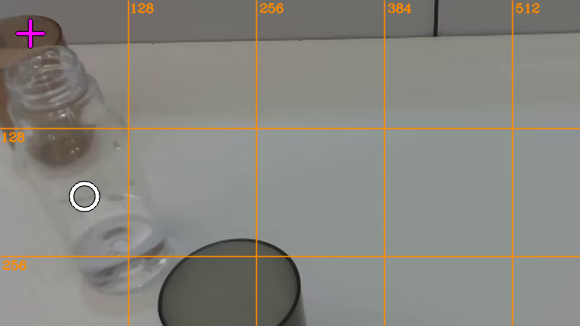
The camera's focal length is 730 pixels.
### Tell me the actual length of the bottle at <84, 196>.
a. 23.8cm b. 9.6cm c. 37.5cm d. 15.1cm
d

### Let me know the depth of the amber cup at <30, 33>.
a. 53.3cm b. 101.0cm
a

